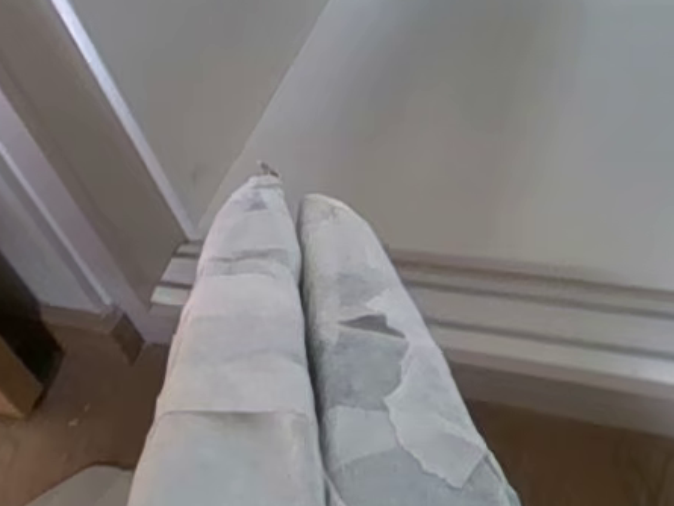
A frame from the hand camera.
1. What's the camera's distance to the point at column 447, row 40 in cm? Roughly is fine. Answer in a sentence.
I'd estimate 113 cm.
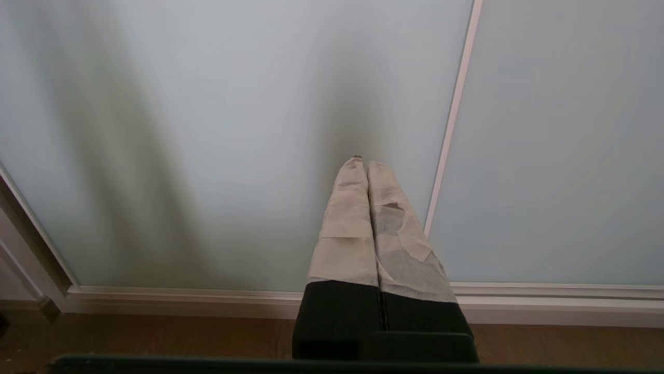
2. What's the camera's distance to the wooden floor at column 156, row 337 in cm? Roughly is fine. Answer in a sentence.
I'd estimate 78 cm.
